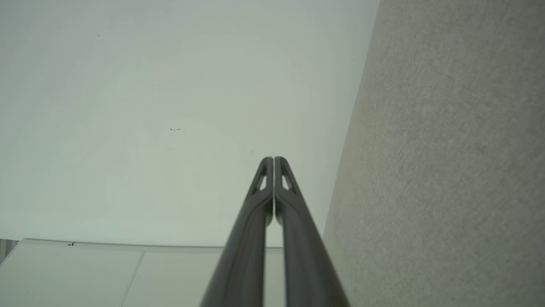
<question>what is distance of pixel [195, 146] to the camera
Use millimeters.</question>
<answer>663 mm</answer>
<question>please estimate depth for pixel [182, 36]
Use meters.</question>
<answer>0.531 m</answer>
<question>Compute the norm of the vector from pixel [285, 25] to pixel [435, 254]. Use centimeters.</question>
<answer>53.3 cm</answer>
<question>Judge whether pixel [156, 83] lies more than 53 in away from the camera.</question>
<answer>nope</answer>
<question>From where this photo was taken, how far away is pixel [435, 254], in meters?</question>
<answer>0.175 m</answer>
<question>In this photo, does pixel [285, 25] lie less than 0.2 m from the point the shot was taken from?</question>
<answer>nope</answer>
